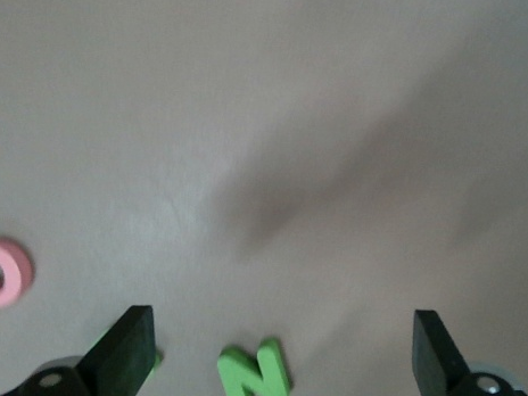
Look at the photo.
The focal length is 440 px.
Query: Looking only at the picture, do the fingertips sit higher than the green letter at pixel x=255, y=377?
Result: yes
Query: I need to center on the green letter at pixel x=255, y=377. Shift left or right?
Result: left
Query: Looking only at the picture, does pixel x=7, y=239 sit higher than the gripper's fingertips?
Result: yes
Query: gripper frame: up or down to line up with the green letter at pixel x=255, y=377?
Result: down
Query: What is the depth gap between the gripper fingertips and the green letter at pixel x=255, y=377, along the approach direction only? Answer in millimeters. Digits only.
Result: 43
